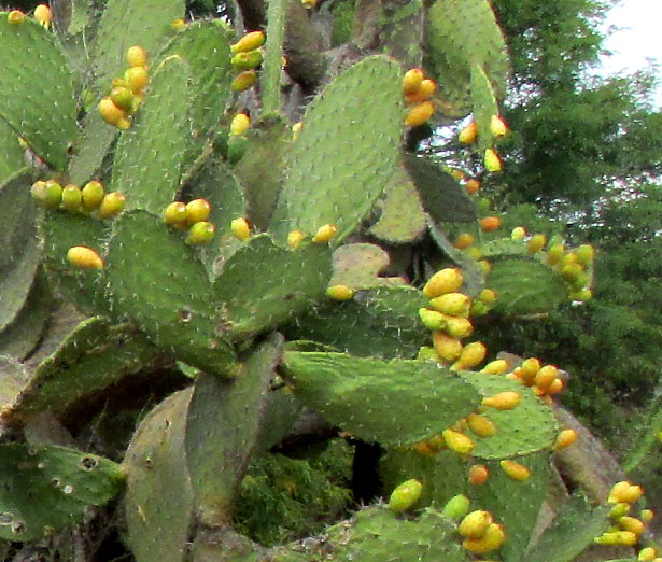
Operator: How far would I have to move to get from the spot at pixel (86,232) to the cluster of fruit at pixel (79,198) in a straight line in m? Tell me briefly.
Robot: The distance is about 0.07 metres.
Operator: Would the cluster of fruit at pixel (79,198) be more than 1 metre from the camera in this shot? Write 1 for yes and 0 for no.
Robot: 1
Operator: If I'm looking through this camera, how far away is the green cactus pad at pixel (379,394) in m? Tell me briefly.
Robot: Somewhere near 2.28 metres.
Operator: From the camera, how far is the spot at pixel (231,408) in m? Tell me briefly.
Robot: I'd say 2.28 metres.
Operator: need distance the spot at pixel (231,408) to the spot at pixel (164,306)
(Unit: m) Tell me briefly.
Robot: ~0.22 metres
